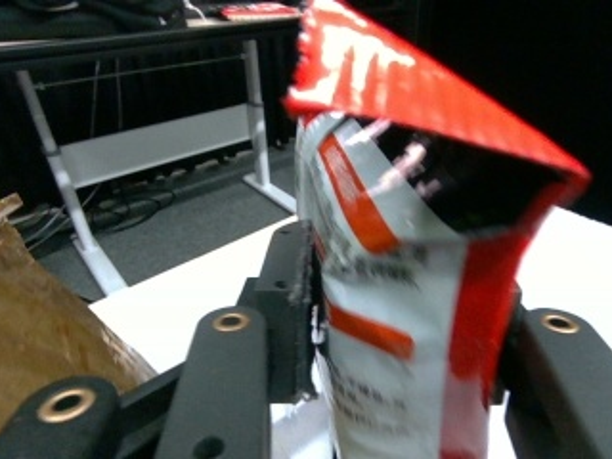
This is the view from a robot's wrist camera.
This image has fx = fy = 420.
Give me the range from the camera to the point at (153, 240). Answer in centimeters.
Roughly 159.4 centimeters from the viewpoint.
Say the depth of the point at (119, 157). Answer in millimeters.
I'd say 1543 millimeters.
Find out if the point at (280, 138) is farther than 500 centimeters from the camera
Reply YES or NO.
NO
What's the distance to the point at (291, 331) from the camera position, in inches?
Depth: 3.0 inches.
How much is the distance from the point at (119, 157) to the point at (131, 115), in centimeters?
approx 17.3 centimeters
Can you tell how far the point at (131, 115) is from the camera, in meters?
Estimated at 1.589 meters.
